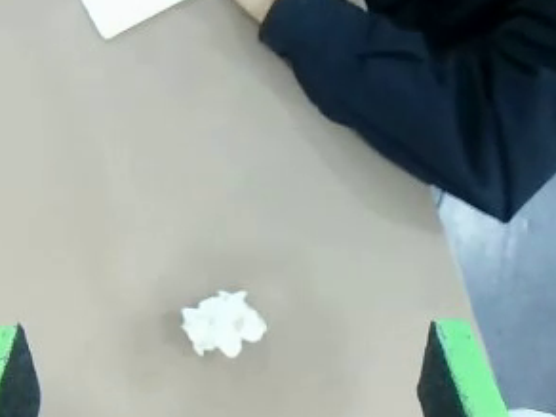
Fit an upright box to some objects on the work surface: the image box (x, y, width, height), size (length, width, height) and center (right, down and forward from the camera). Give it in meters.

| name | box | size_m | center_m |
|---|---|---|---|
| crumpled white paper | [181, 291, 86, 67] | [0.060, 0.050, 0.018] | [-0.046, 0.097, 0.574] |

